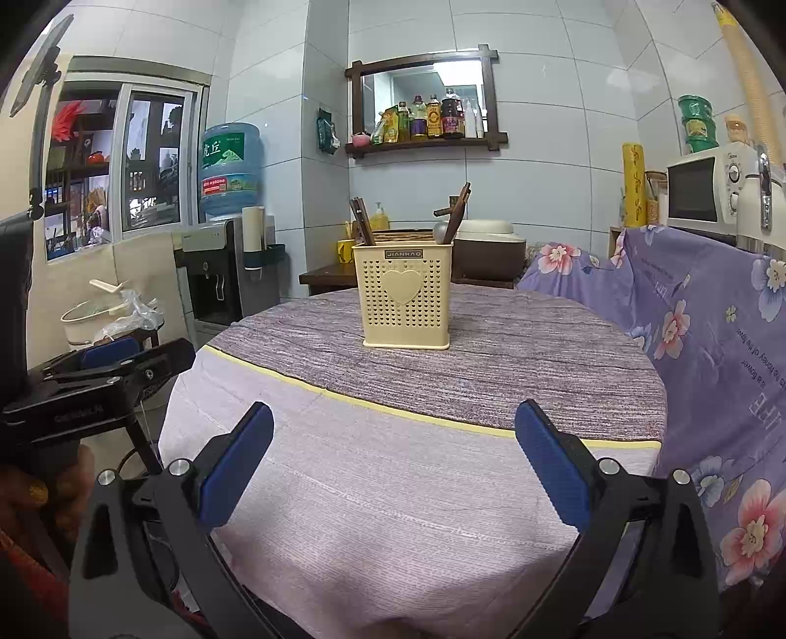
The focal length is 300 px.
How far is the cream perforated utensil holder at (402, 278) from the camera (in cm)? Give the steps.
Real span ≈ 13.0 cm
Opposite edges: (359, 293), (449, 296)
Apparent span = √((449 − 359)² + (296 − 293)²) = 90 px
Depth = focal length × real span / apparent span = 300 × 13.0 / 90 = 43.3 cm
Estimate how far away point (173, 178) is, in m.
1.006
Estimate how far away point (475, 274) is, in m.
0.921
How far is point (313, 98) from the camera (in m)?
1.036
